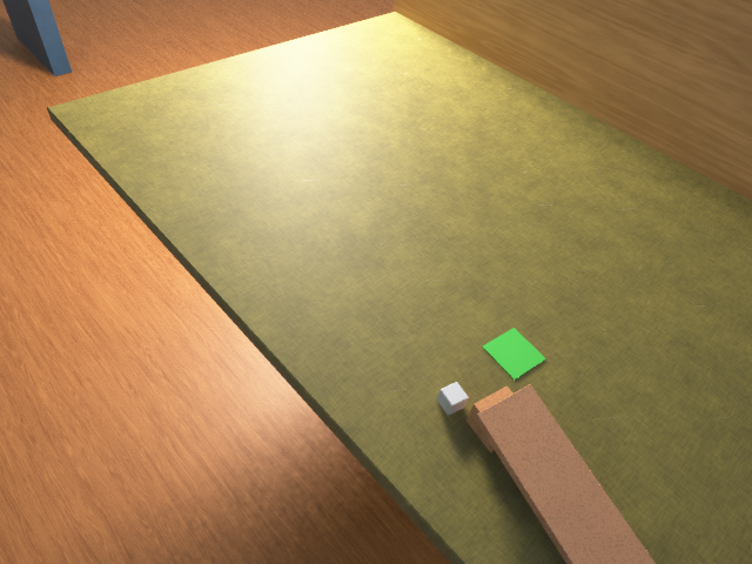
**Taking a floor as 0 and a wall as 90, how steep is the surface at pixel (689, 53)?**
90 deg

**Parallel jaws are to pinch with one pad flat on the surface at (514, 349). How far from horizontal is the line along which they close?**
90 deg

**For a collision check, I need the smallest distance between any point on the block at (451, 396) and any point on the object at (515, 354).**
85 millimeters

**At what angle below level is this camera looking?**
47 deg

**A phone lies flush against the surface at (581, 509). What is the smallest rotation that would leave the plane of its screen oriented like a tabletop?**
11 deg

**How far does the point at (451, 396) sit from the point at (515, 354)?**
140 millimeters

